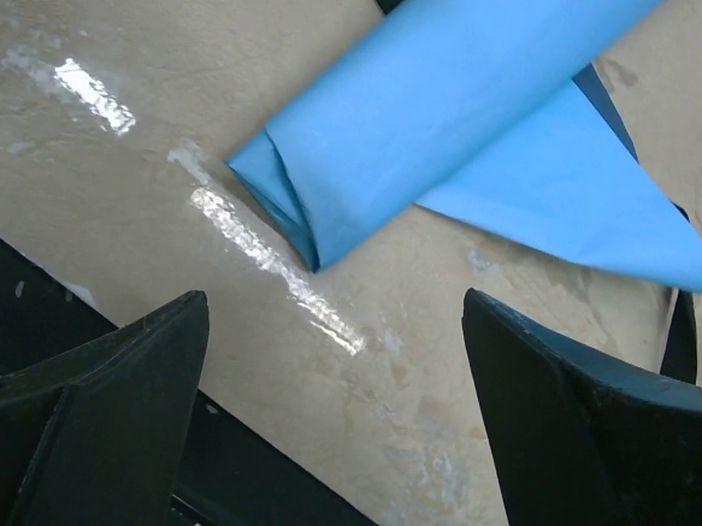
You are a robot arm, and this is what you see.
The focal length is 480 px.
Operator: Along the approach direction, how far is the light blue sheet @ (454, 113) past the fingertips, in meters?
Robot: Counting only the direction the gripper points, the light blue sheet @ (454, 113) is ahead of the jaw tips by 0.101m.
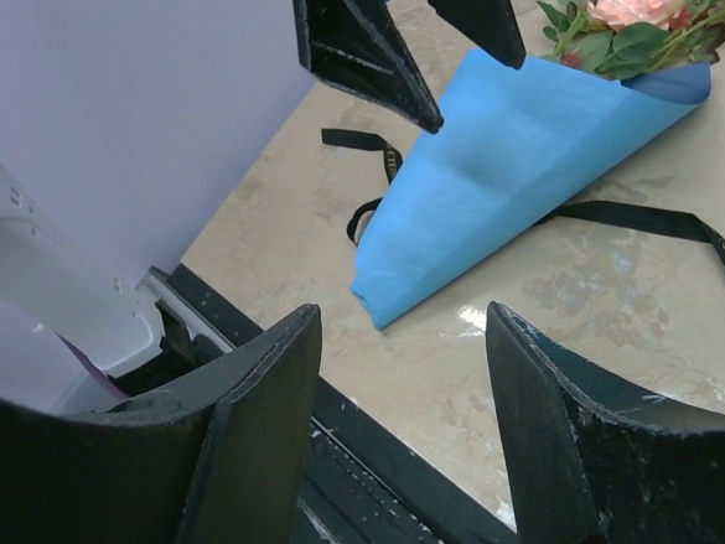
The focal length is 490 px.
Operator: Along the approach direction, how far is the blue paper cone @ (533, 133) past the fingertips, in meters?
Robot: Counting only the direction the gripper points, the blue paper cone @ (533, 133) is ahead of the jaw tips by 0.273m.
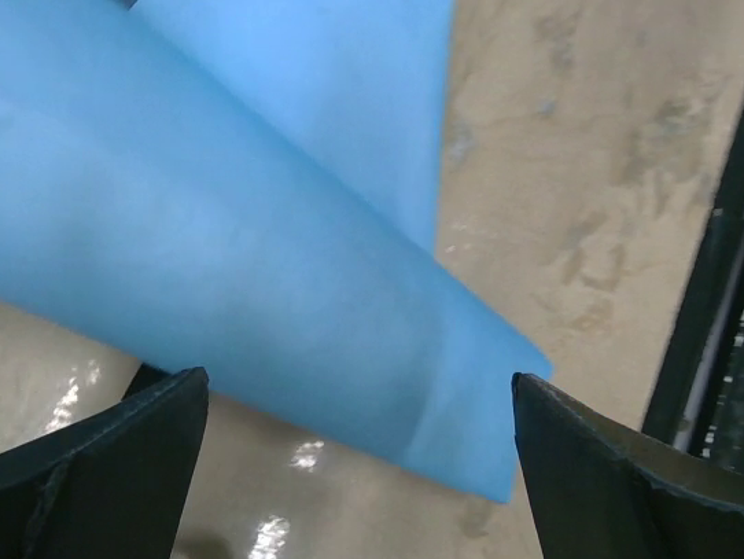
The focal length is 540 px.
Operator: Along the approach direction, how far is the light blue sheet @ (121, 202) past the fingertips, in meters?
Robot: Counting only the direction the gripper points, the light blue sheet @ (121, 202) is ahead of the jaw tips by 0.029m.
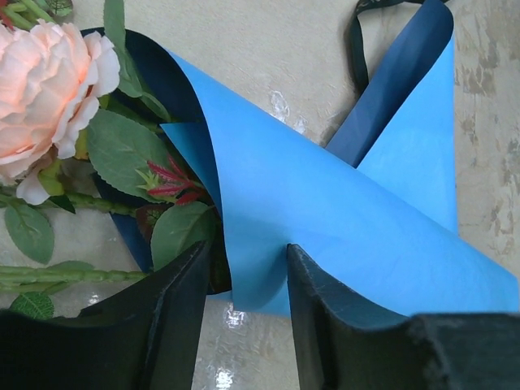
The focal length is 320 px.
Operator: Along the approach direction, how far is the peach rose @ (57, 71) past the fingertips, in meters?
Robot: Counting only the direction the gripper points, the peach rose @ (57, 71) is ahead of the jaw tips by 0.021m.
